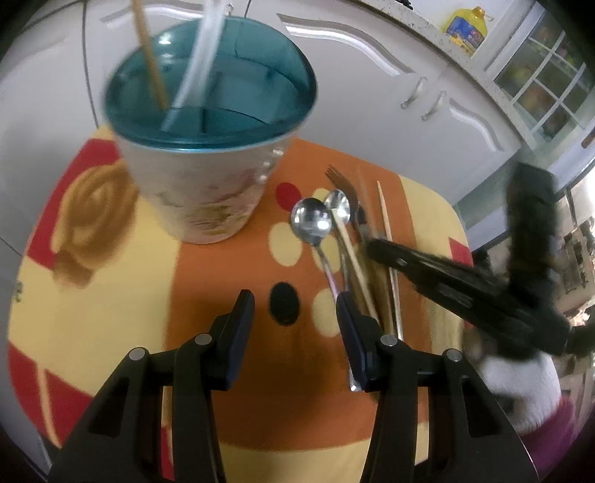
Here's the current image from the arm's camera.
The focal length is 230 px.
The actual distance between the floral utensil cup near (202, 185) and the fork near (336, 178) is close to 0.193 m.
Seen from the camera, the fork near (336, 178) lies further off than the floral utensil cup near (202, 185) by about 0.162 m.
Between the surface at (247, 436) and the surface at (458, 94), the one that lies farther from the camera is the surface at (458, 94).
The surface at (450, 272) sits 0.111 m from the camera.
